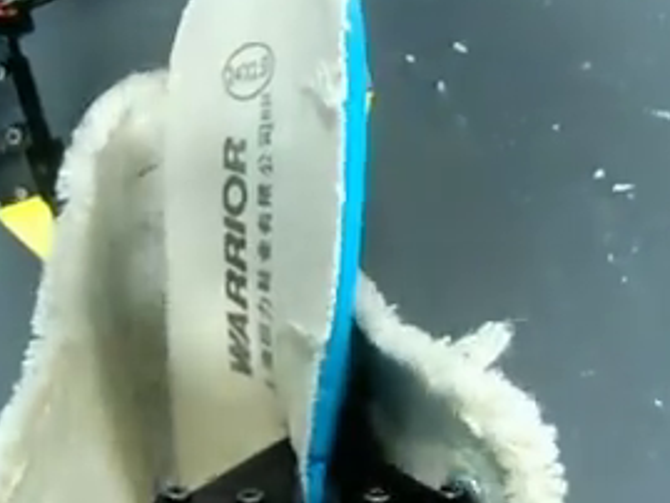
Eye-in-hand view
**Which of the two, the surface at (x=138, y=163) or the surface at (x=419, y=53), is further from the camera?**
The surface at (x=419, y=53).

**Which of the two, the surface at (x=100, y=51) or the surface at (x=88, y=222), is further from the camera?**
The surface at (x=100, y=51).

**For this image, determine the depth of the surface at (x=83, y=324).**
~11.6 cm.

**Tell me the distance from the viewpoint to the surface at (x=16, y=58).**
~13.0 cm.

